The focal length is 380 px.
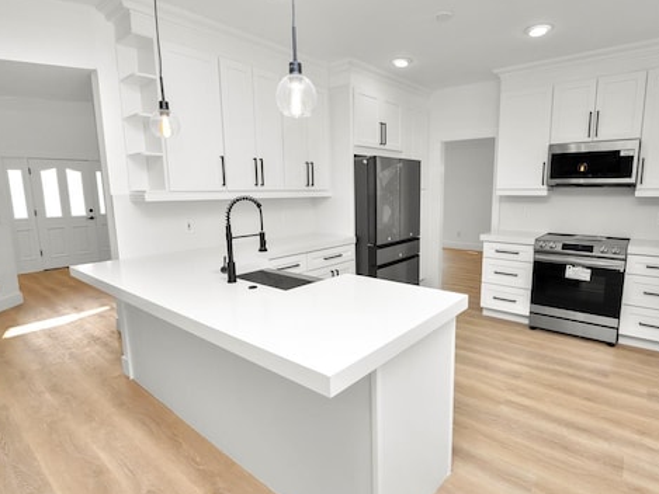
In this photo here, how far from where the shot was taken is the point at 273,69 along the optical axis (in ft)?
11.4

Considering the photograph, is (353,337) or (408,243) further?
(408,243)

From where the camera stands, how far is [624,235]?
11.4 feet

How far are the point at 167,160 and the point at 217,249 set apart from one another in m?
0.81

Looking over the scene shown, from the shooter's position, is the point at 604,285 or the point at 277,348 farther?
the point at 604,285

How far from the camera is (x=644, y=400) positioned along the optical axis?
231 centimetres

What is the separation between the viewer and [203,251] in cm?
317

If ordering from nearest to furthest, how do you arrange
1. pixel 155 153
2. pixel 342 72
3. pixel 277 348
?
pixel 277 348 → pixel 155 153 → pixel 342 72

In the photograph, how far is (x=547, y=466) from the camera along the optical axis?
1.81m

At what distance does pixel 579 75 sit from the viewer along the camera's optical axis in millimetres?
3363

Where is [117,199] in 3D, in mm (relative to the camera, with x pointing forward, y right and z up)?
(2957, -1530, 343)

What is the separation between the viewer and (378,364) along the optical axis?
1143 millimetres

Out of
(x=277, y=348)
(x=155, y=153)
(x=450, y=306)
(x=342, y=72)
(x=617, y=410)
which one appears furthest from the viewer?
(x=342, y=72)

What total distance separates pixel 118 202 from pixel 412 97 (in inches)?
131

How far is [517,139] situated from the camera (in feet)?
12.4

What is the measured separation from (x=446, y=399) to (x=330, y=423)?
594mm

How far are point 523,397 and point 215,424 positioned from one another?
75.3 inches

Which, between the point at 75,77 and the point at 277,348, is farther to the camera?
the point at 75,77

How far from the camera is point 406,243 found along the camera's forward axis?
4300 millimetres

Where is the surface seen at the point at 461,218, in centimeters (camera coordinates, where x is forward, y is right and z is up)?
(837, 301, 65)

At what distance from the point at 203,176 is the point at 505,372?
2.77 metres

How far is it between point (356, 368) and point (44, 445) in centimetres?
215

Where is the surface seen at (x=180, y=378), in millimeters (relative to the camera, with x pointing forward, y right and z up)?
(2323, -854, -767)
